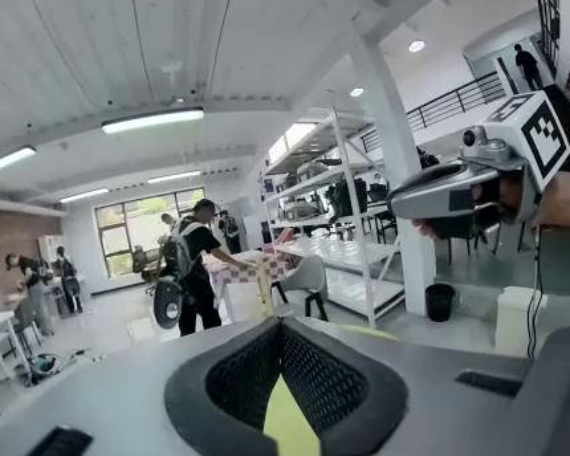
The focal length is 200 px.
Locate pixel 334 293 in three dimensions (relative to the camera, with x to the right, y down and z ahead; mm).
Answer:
(574, 761, 2231)

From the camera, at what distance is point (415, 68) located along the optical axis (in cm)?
527.2

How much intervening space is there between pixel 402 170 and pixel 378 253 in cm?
78.3

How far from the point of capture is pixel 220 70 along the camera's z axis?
183.2 cm

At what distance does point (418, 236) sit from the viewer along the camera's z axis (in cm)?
149.9

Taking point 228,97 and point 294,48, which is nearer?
point 294,48

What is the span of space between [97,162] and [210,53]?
3165mm

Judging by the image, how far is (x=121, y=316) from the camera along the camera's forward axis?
2.81 m

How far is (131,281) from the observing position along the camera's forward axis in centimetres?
451.0

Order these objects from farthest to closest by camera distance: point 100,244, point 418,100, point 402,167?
1. point 418,100
2. point 100,244
3. point 402,167

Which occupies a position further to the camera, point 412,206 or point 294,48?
point 294,48

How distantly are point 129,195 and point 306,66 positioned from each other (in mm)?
5162

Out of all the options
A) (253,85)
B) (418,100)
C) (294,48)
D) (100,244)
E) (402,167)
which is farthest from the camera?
(418,100)

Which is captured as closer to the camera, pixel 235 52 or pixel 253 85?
pixel 235 52

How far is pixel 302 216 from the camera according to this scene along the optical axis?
8.572 ft

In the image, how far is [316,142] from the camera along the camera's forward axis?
2082 millimetres

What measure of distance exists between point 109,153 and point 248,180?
3.73m

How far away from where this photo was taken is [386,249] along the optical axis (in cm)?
184.8

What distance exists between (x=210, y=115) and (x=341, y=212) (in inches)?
100.85

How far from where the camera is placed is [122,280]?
173.44 inches

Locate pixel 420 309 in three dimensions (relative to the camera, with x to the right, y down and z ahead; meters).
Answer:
(1.243, 0.757, 1.579)

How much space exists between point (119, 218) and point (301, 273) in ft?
17.40

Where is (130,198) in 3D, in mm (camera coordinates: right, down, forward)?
(-4104, -760, 4465)
